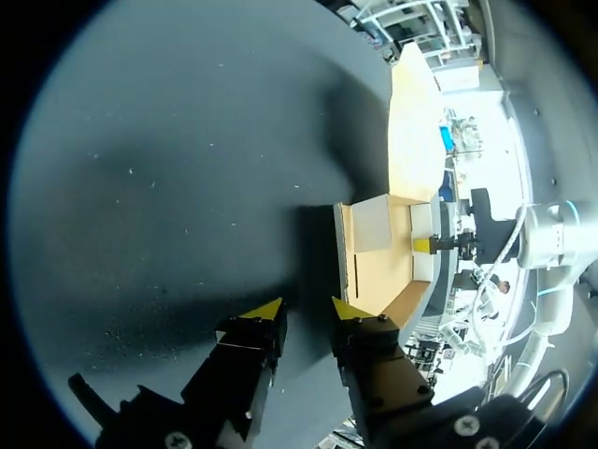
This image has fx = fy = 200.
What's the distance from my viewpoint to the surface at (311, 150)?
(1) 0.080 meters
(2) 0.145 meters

2

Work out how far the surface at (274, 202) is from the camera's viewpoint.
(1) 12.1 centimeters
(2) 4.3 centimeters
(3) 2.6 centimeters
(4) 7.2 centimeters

1

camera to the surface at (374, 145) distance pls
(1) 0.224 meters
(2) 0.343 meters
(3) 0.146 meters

1

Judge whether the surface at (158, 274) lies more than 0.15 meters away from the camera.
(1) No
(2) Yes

1

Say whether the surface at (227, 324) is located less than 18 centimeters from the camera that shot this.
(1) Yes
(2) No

1

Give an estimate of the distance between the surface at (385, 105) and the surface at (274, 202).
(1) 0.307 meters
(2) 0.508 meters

1

